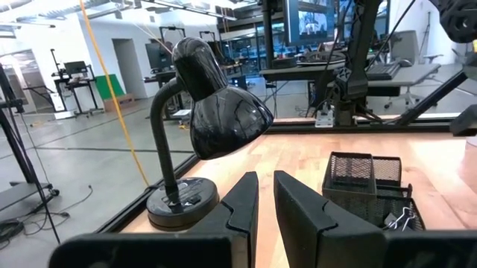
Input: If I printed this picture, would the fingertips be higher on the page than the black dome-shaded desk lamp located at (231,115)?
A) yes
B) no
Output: B
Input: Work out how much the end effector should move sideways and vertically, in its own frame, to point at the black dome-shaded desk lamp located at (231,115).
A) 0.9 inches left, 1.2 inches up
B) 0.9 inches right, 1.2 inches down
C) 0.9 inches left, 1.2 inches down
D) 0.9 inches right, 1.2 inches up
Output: C
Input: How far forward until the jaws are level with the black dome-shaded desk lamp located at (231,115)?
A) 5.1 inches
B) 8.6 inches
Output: B
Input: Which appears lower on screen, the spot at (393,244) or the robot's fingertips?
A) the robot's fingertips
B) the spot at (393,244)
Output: B
